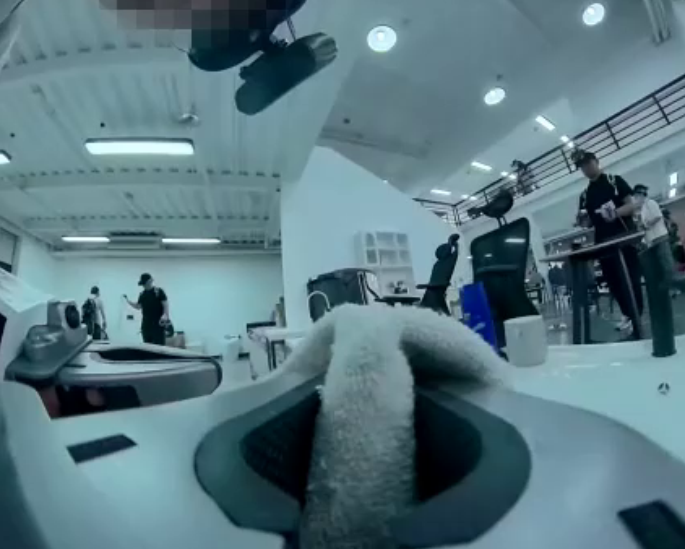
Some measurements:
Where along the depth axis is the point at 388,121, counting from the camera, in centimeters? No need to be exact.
Roughly 602cm.
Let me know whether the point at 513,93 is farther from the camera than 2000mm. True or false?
True.
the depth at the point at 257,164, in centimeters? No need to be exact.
Roughly 311cm.
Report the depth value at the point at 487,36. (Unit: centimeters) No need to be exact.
Roughly 311cm.
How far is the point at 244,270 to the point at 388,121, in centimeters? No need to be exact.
Roughly 559cm.
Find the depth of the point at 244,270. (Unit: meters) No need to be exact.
Roughly 5.83m.
